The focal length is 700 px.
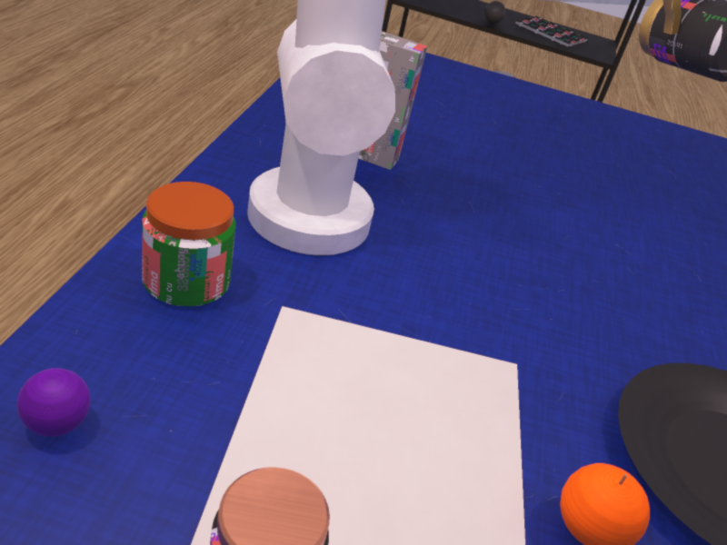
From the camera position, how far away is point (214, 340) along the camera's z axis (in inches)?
25.39

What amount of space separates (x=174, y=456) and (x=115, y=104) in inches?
78.35

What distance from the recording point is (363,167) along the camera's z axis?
95.6cm

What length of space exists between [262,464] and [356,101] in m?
0.349

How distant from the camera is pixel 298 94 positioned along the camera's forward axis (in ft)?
2.182

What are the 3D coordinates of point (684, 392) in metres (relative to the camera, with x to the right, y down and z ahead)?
(0.319, 0.120, 0.699)

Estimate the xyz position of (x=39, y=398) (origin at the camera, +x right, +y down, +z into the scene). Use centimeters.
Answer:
(-23.1, 9.0, 50.2)

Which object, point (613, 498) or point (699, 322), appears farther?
point (699, 322)

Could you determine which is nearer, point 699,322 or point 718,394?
point 718,394

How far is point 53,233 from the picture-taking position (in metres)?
1.713

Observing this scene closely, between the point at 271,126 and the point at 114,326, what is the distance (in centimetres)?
45.4

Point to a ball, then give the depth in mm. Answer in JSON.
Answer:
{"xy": [54, 402], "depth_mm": 503}

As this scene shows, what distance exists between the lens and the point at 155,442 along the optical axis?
54.5 cm

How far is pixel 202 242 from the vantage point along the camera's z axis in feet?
2.060

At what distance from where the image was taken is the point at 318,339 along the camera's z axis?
669 mm

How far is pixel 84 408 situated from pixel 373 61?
0.391 m

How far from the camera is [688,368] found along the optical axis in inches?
28.34

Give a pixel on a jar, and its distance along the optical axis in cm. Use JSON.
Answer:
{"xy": [187, 243], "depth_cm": 62.3}

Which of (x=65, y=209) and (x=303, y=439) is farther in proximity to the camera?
(x=65, y=209)
